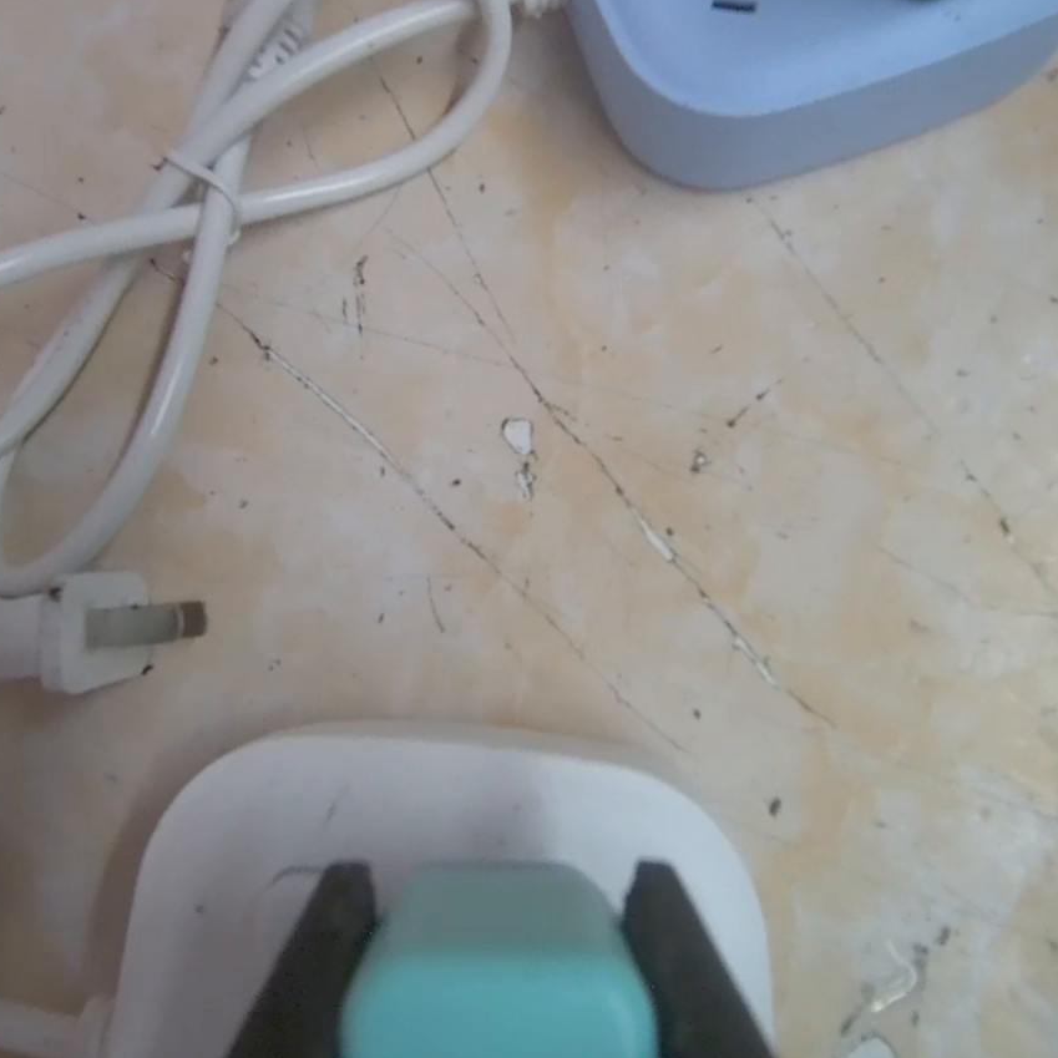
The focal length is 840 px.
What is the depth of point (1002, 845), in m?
0.144
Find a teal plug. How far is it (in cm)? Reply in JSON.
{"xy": [495, 1017], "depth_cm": 6.6}
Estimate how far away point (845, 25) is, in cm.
14.5
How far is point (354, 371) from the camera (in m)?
0.174
